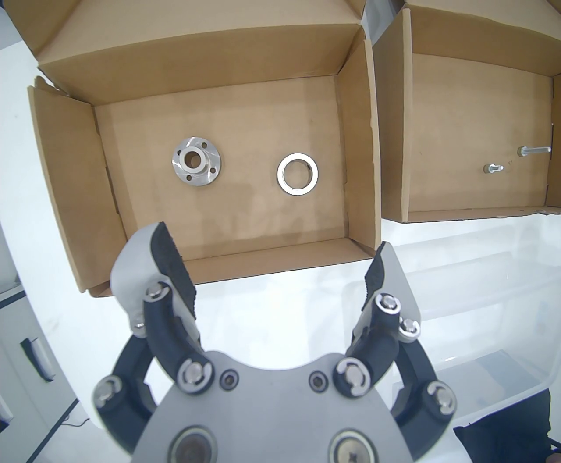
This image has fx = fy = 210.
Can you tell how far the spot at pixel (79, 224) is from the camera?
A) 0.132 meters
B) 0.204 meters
B
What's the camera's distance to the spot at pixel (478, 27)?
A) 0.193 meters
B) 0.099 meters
A
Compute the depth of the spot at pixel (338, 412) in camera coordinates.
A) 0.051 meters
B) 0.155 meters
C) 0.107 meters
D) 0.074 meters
A
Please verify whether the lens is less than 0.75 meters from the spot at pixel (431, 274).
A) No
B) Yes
B
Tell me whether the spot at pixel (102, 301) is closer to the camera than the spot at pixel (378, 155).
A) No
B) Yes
A
